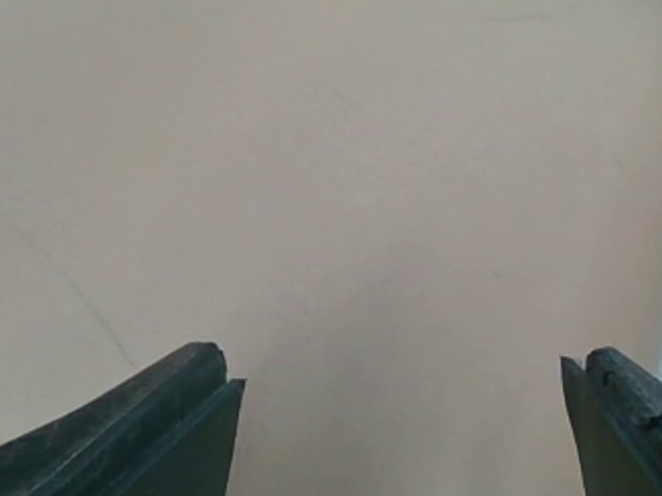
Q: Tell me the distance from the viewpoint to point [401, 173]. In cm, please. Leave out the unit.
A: 25.5
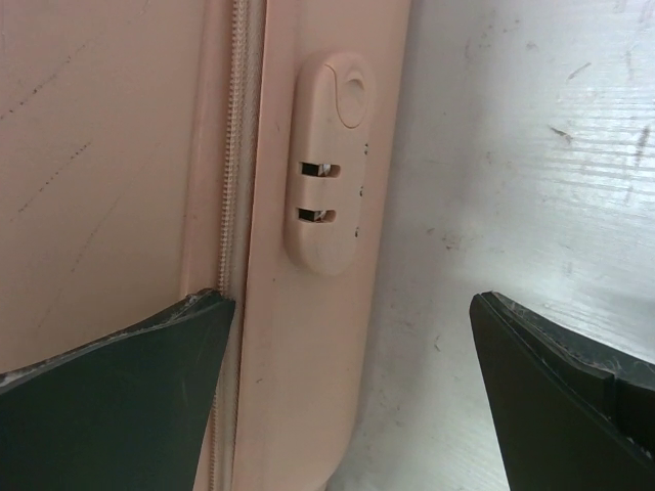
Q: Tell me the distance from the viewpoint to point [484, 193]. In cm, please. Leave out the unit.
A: 20.2
